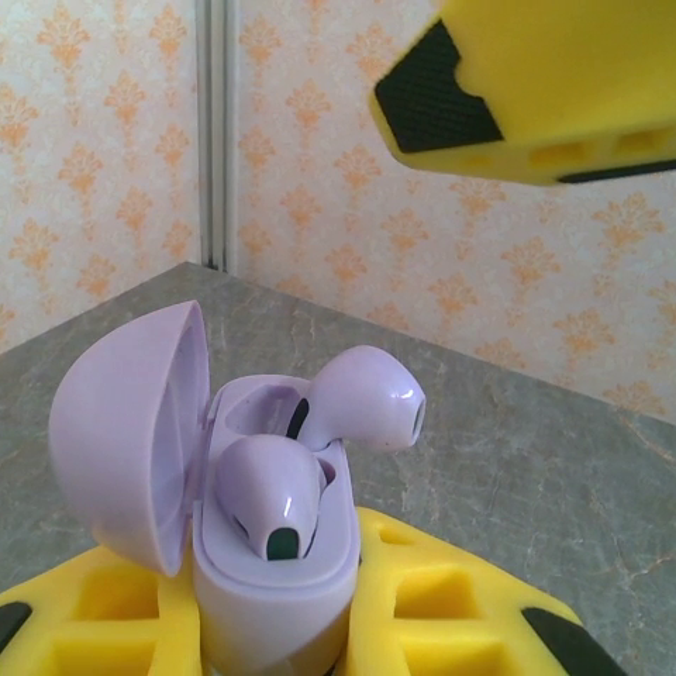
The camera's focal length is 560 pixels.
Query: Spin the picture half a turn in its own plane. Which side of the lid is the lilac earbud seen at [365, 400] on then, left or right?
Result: left
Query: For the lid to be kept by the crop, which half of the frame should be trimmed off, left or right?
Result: right
